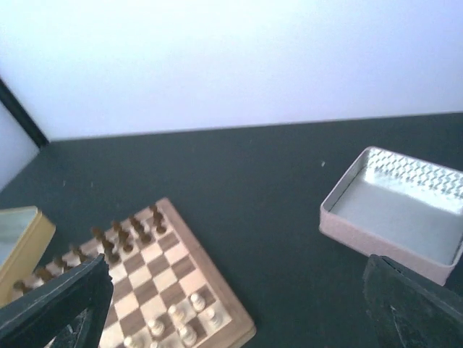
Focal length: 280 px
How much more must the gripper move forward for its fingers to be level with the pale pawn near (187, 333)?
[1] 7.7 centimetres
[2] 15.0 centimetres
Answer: [2]
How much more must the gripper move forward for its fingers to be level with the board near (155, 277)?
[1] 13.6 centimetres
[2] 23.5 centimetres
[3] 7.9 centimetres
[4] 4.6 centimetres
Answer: [2]
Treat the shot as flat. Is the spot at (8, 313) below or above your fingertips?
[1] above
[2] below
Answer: [2]
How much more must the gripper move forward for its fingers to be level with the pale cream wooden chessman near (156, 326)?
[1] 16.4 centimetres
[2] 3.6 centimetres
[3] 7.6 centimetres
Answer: [1]
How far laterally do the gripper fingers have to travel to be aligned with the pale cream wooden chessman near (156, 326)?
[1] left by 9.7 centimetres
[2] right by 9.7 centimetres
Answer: [1]
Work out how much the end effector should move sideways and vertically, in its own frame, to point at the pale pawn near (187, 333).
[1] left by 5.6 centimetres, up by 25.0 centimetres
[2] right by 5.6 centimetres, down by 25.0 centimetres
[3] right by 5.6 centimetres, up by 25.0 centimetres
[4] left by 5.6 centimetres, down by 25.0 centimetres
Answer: [4]
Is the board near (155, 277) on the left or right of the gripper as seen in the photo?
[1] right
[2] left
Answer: [2]
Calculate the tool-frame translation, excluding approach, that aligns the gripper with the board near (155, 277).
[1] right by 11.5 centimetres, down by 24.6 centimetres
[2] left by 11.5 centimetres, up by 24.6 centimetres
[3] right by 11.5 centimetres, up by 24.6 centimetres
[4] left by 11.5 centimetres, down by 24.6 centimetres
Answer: [4]
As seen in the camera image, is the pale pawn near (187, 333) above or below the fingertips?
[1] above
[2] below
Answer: [2]
